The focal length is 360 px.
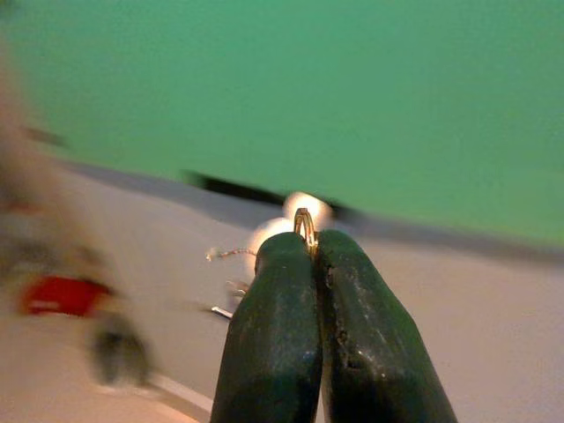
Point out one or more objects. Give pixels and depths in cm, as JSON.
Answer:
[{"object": "keys", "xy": [305, 225], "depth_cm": 10.3}]

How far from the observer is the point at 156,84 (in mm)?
321

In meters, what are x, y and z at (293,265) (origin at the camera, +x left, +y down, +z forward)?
(-0.002, 0.012, 0.073)

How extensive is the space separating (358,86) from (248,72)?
8.7cm

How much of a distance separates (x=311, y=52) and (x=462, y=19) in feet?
0.300

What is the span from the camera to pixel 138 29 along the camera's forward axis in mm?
299

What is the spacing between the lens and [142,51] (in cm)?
30.9

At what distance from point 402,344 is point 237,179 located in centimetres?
28.9

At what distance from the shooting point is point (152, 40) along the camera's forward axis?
298mm

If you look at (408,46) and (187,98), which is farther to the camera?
(187,98)

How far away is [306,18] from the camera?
0.759ft

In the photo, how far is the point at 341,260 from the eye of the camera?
0.074 m

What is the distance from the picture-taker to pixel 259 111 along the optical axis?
0.285m

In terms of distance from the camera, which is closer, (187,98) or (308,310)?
(308,310)

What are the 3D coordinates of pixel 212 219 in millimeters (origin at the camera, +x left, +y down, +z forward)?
(77, 14, 396)

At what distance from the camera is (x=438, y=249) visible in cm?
28.8

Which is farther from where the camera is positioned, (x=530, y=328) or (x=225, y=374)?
(x=530, y=328)
